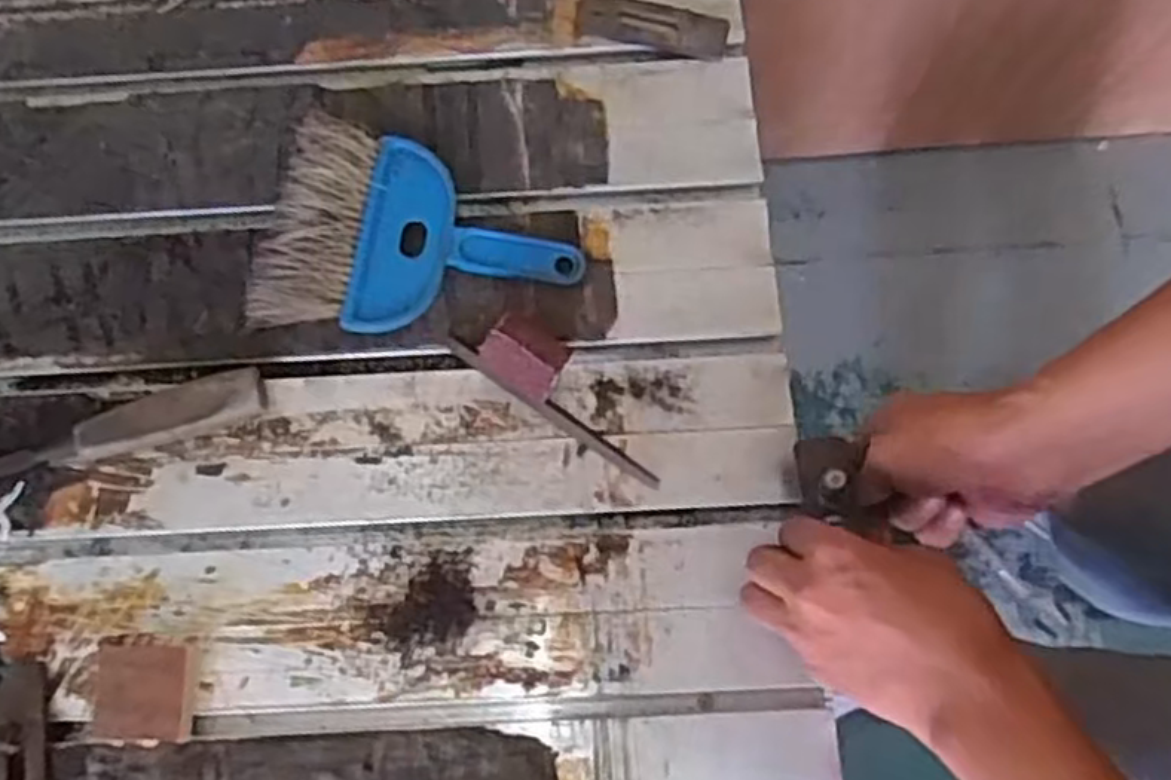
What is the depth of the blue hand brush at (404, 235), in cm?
59.9
